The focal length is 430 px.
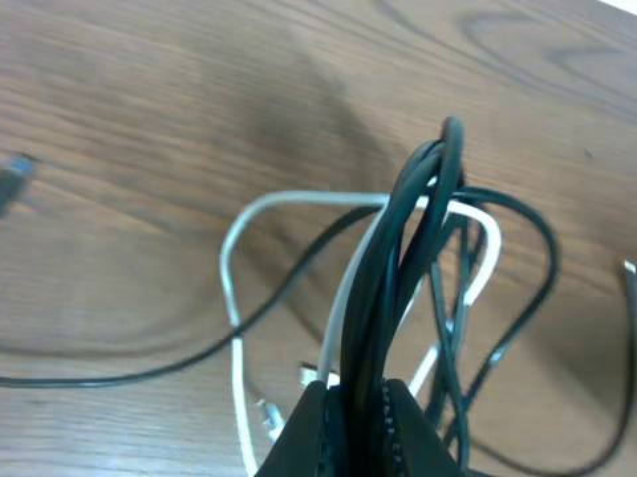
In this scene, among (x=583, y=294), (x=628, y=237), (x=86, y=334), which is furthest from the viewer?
(x=628, y=237)

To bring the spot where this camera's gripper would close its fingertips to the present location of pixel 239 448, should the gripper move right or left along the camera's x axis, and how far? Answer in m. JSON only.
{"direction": "left", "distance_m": 0.054}

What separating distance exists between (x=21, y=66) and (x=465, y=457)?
395mm

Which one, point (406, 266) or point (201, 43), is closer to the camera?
point (406, 266)

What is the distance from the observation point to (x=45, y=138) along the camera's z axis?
284 millimetres

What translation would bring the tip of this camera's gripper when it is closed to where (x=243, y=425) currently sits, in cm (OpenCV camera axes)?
(-5.3, 8.1, 17.2)

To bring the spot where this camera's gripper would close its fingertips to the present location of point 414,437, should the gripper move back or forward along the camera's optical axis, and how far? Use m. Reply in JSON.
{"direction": "back", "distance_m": 0.033}

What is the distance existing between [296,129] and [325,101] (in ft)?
0.119

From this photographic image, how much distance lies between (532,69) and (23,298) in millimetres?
455

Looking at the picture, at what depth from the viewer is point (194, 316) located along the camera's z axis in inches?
10.91

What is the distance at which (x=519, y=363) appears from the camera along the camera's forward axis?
322 millimetres

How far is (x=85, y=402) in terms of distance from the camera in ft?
0.826

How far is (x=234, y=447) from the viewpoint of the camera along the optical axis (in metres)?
0.263

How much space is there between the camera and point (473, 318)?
0.323 m

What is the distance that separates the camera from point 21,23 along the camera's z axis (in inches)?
11.78

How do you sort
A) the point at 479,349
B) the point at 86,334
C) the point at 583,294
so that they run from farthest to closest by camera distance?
the point at 583,294 → the point at 479,349 → the point at 86,334

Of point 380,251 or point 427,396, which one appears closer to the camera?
point 380,251

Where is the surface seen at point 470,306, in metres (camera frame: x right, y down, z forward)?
(0.118, 0.053, 0.324)

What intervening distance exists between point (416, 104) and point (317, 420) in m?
0.337

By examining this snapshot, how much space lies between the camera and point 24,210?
270 mm

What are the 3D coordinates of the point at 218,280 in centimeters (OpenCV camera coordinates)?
(-6.4, 2.7, 28.6)

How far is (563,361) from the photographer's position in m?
0.333

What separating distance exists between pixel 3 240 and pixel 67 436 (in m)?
0.118

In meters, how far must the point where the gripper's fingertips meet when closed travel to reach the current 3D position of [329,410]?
0.016

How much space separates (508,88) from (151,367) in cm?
37.8

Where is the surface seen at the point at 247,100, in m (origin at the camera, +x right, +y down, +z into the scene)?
(-0.052, -0.103, 0.324)

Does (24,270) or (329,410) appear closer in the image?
(329,410)
